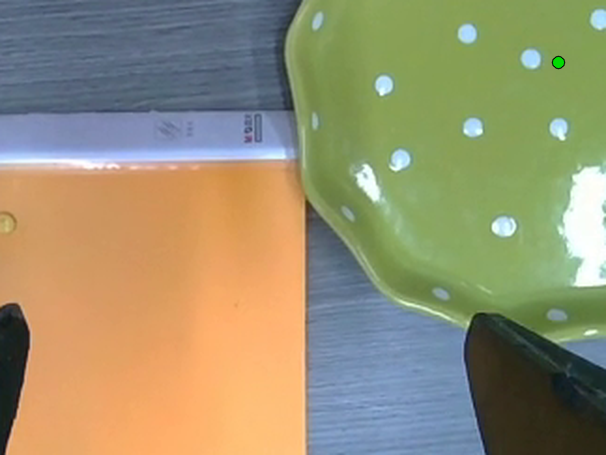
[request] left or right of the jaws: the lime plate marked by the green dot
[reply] Right
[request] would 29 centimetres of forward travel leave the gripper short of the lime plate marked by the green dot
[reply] No
